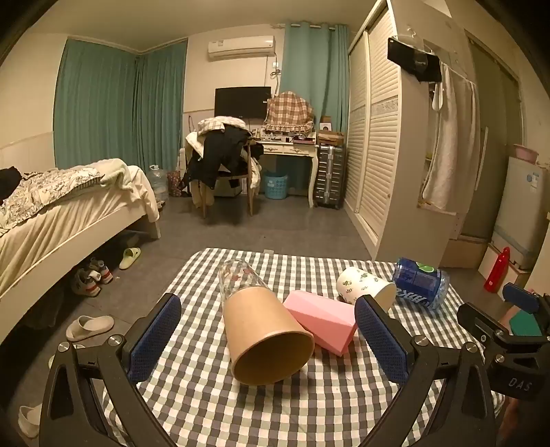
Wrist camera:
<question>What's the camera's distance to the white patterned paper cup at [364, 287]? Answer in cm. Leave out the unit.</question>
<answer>27</answer>
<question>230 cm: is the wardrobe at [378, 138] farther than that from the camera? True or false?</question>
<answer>false</answer>
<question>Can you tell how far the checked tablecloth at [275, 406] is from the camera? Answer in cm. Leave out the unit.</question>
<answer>17</answer>
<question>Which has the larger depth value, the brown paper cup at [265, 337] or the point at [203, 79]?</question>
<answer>point at [203, 79]</answer>
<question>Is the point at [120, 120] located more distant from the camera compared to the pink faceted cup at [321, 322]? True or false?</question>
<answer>true</answer>
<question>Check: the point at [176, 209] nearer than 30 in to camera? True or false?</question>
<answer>false</answer>
